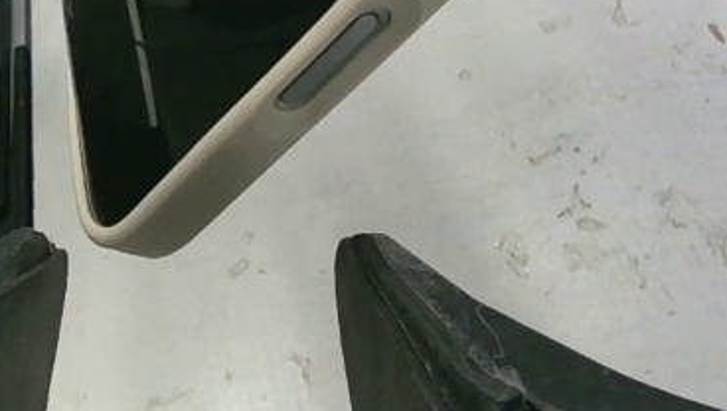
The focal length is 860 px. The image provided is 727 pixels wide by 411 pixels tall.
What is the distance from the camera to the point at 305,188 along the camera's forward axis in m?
0.42

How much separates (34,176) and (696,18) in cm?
34.8

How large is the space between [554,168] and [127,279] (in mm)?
205

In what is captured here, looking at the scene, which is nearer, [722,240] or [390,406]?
[390,406]

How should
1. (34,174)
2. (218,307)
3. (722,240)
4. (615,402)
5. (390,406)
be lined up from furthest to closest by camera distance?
(34,174)
(218,307)
(722,240)
(390,406)
(615,402)

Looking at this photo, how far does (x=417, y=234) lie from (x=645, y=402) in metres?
0.31

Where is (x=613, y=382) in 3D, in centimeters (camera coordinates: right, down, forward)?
(2.4, 1.7, 9.2)

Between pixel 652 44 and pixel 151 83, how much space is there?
33.4cm

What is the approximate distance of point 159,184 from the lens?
11.9 centimetres

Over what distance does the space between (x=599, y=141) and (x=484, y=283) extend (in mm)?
83

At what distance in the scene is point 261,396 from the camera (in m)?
0.37

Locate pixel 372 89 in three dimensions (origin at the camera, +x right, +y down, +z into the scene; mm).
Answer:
(3, -59, 438)

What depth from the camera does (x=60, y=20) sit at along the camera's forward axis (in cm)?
53.6

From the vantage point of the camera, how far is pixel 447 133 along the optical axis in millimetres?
414

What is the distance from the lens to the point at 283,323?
38.2 cm

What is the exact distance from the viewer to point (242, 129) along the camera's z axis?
0.11m

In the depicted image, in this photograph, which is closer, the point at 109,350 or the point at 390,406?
the point at 390,406

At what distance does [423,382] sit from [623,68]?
1.126 feet

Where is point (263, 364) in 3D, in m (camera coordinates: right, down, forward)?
(-0.044, 0.068, 0.373)

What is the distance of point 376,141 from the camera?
42.2 cm

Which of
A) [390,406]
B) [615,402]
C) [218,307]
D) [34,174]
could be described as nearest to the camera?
[615,402]

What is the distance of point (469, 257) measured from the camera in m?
0.38

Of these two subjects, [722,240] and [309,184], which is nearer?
[722,240]
